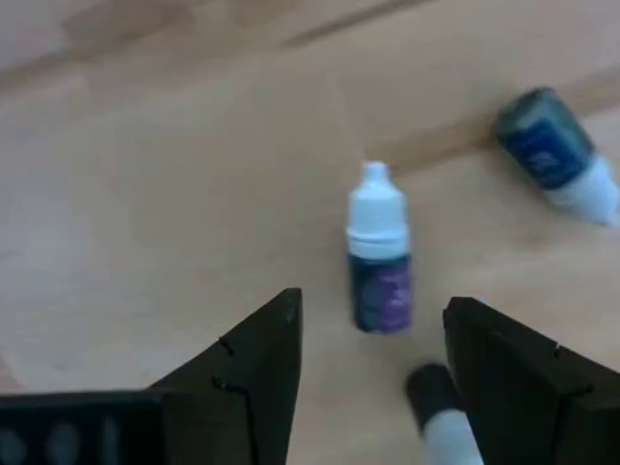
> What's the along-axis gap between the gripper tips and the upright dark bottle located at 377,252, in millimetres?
About 10 mm.
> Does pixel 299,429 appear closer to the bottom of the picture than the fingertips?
Yes.
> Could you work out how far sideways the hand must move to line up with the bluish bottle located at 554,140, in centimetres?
Right: 4.5 cm.
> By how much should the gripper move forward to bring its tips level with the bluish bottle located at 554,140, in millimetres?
About 13 mm.
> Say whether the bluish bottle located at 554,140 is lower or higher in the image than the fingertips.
Higher.
